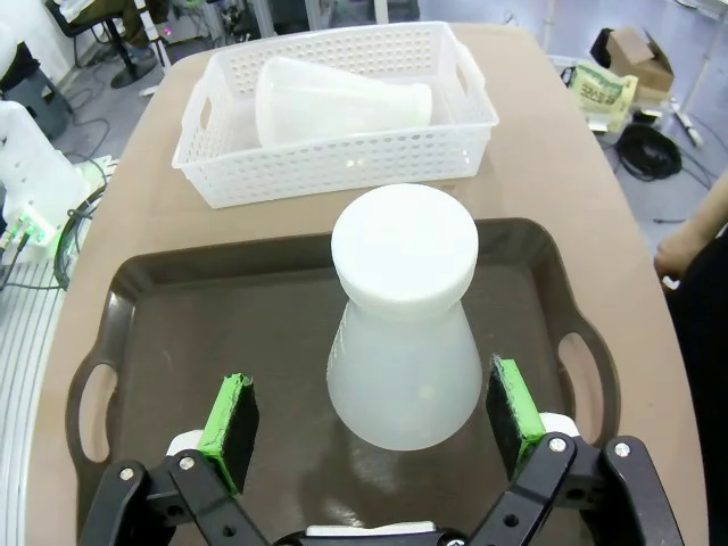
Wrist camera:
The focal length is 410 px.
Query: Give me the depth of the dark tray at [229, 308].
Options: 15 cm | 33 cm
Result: 33 cm
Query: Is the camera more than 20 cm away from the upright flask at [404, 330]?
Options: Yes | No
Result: No
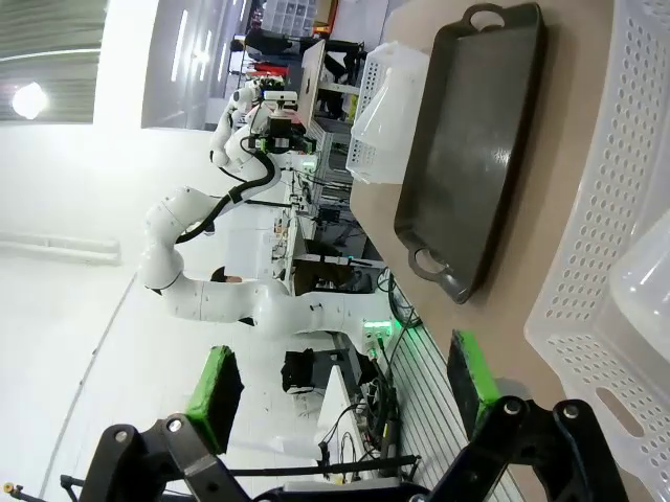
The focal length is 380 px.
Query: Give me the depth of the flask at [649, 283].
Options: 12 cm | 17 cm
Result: 17 cm
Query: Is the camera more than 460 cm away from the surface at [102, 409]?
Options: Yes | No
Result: No
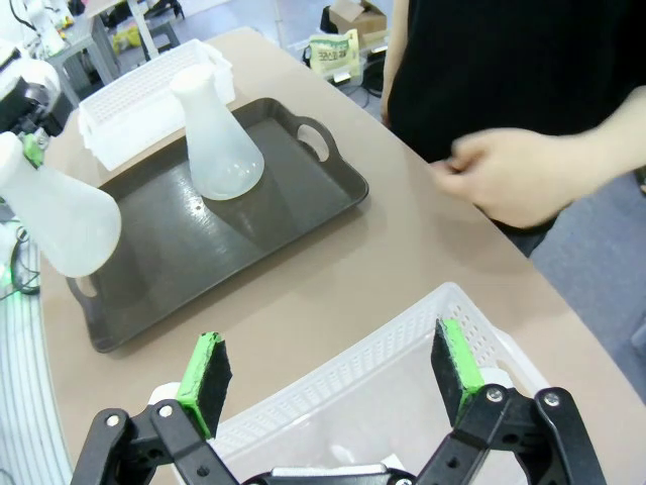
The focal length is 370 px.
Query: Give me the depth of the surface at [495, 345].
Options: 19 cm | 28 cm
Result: 28 cm
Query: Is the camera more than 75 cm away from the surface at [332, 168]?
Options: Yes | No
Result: No
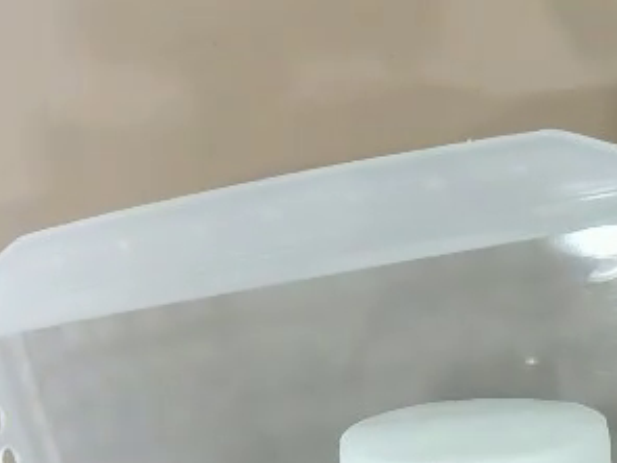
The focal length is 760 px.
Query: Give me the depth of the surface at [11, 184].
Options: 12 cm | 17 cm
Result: 17 cm
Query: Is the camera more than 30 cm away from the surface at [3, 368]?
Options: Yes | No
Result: No
